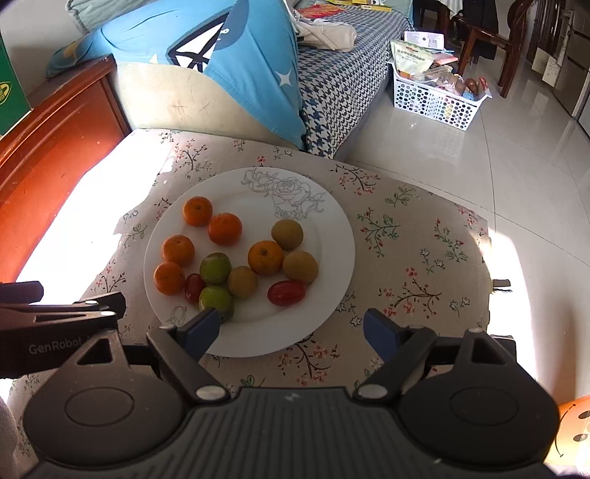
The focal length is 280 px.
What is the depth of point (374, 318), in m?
0.117
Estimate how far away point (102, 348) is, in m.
0.070
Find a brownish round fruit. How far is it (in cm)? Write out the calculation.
Location: (287, 231)
Edge pixels: (277, 222), (299, 245)
Span in the image = √((299 - 277)² + (245 - 222)²) = 32 px
Physical span ≈ 2.9 cm
Distance = focal length · physical span / span in the image = 280 · 2.9 / 32 = 25.4 cm
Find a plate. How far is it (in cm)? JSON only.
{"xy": [263, 196], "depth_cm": 29.2}
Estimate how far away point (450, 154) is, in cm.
85.1
